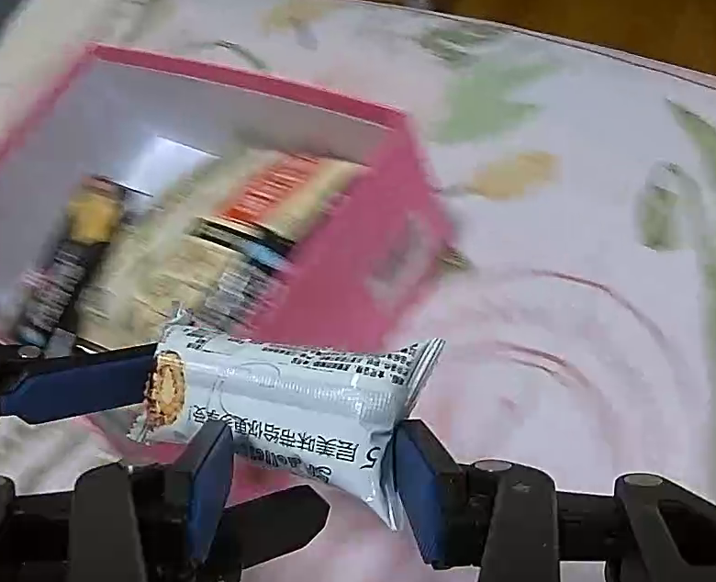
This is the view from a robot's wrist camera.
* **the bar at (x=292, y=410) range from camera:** 0.145 m
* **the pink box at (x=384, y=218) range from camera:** 0.330 m
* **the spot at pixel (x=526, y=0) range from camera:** 1.139 m
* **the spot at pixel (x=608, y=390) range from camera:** 0.320 m
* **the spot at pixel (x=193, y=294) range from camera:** 0.332 m
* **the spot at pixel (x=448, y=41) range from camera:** 0.502 m
